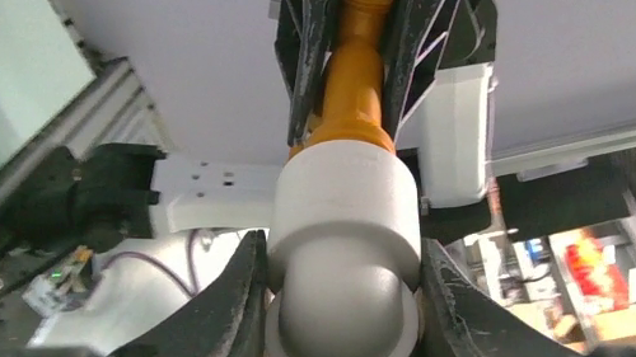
fingertips → the white elbow fitting located at (345, 208): 0.031 m
